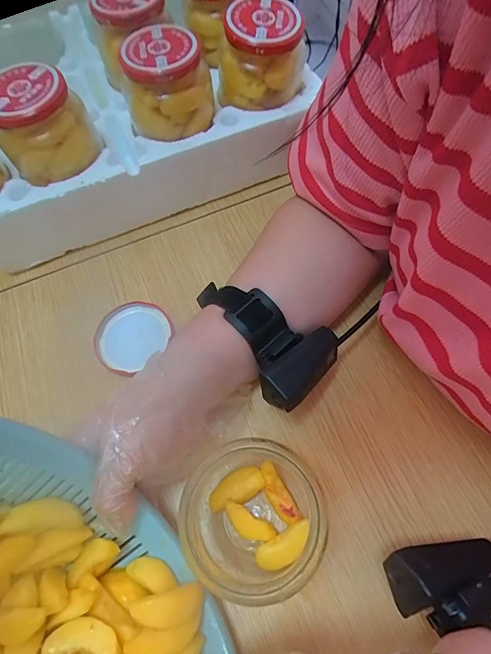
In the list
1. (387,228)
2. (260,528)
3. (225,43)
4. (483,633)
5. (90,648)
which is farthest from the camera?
(225,43)

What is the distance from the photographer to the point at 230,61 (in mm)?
364

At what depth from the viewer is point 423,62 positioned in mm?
189

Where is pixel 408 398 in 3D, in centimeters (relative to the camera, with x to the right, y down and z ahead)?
(13.8, 6.0, 33.3)

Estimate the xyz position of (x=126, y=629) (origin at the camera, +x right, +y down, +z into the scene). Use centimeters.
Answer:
(-7.3, 18.4, 23.9)

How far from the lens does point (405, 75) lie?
0.644ft

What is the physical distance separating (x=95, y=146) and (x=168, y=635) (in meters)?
0.40

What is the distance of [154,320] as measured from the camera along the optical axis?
0.38m

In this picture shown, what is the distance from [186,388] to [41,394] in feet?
0.54

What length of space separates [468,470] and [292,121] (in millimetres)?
352

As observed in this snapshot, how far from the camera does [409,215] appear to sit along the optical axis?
26.6 centimetres

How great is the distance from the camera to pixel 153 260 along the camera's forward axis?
409mm

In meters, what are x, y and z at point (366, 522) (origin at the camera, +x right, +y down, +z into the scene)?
(0.090, 0.146, 0.293)

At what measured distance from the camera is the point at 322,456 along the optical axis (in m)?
0.32

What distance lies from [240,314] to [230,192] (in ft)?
0.65

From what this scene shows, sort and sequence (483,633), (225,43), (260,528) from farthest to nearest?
(225,43) > (260,528) > (483,633)

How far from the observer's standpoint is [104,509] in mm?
240

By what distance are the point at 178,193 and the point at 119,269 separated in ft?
0.33

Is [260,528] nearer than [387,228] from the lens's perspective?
Yes

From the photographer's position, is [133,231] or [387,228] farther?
[133,231]

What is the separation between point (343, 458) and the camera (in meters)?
0.31

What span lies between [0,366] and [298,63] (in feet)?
1.30

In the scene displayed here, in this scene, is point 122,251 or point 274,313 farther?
point 122,251
